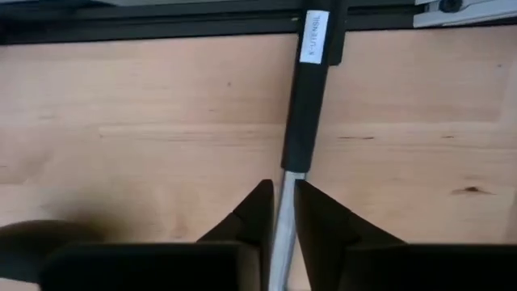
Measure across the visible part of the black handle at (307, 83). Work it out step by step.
Physical size ≈ 1.9 cm
Edge pixels: (293, 80), (324, 87)
Size in the image = √((324 − 293)² + (87 − 80)²) = 32 px
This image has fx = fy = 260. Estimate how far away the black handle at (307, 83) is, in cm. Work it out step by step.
Distance = focal length × physical size / size in the image = 260 × 1.9 / 32 = 15.4 cm
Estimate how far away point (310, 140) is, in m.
0.166
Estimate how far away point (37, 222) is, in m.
0.185
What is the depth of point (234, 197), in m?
0.200
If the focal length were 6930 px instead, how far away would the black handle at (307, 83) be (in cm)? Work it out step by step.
Distance = focal length × physical size / size in the image = 6930 × 1.9 / 32 = 411.5 cm
